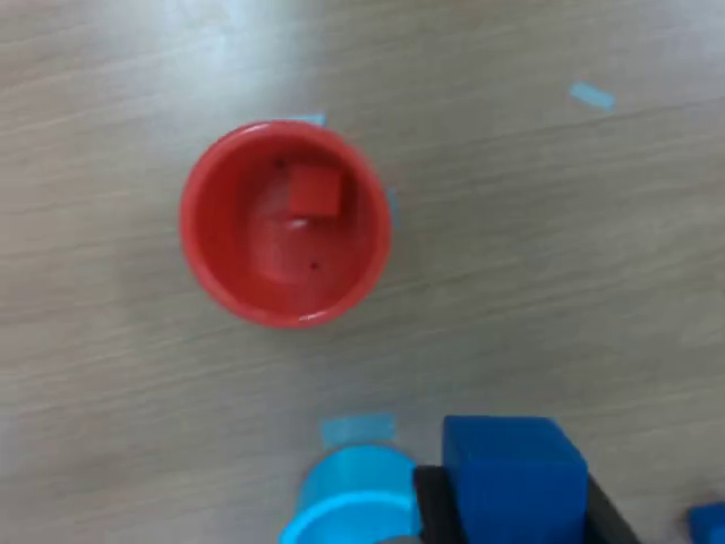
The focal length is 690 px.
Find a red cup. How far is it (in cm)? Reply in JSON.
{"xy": [280, 266], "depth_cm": 38.4}
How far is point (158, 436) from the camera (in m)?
0.409
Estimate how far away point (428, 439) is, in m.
0.410
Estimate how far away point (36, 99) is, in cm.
37.4
